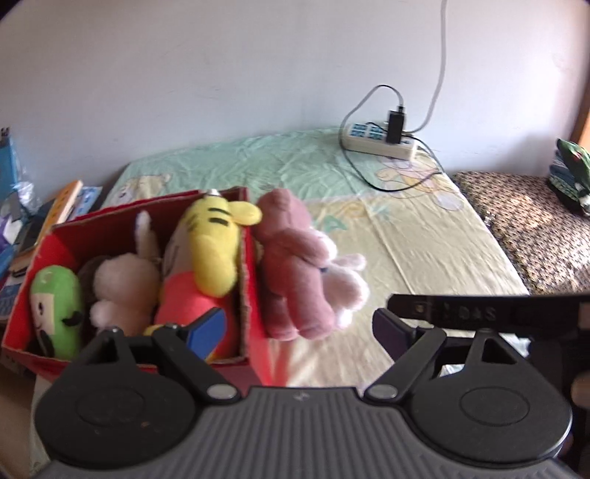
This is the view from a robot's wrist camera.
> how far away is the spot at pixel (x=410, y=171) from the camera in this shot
524 millimetres
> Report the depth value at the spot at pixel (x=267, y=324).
272 millimetres
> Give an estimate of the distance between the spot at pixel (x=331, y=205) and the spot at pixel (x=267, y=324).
248 millimetres
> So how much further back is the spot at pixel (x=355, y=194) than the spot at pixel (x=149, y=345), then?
395 millimetres
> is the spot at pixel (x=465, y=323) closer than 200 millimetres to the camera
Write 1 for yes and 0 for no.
1
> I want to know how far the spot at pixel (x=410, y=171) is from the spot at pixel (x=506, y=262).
268 millimetres
